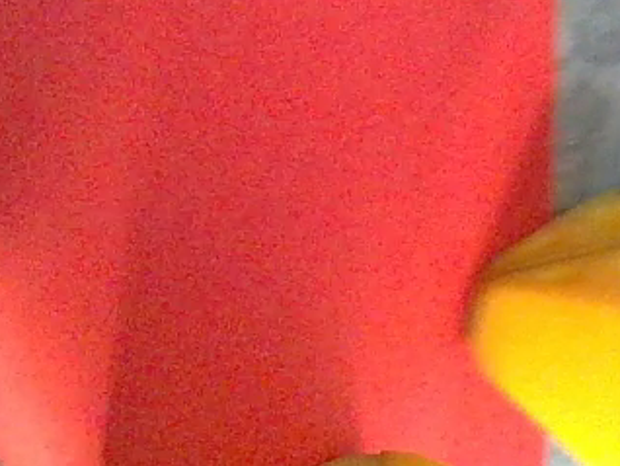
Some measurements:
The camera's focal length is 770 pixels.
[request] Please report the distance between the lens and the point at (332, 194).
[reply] 9.3 centimeters
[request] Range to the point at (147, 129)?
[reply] 7.3 centimeters
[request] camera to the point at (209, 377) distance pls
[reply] 9.0 centimeters
